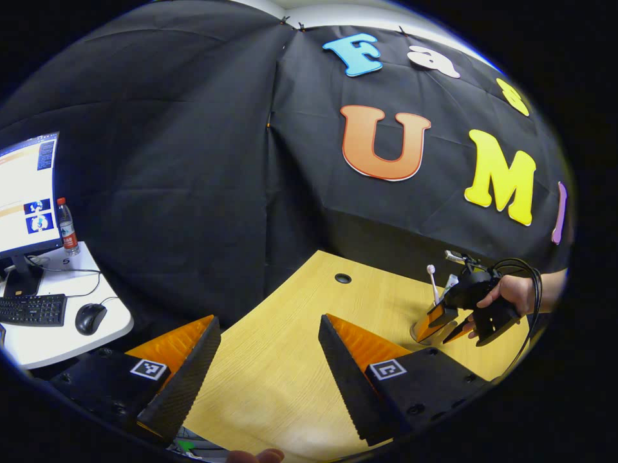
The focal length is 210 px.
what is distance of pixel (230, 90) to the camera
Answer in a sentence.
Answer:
As far as I can tell, pixel (230, 90) is 0.511 meters from the camera.
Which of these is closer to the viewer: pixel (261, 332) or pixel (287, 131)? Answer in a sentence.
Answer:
Depth-wise, of pixel (261, 332) and pixel (287, 131), the nearer is pixel (261, 332).
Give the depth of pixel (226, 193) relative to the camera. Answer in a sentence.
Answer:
The distance between the lens and pixel (226, 193) is 0.635 meters.
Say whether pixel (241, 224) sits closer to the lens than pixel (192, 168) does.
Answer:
Nope
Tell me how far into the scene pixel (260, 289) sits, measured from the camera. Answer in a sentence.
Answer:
Pixel (260, 289) sits 0.857 meters from the camera.
